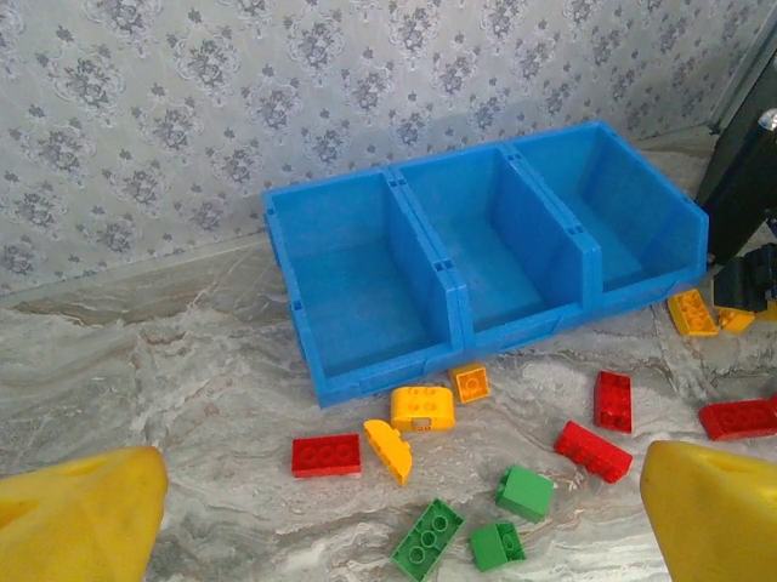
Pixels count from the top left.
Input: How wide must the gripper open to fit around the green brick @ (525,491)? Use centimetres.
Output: 4.4
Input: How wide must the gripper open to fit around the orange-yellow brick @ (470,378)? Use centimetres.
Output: 3.3
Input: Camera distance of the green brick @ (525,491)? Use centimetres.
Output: 41.6
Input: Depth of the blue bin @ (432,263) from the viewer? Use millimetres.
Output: 474
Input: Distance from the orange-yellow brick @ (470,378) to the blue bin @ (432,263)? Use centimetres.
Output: 12.8
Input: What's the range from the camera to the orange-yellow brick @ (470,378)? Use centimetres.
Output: 49.7
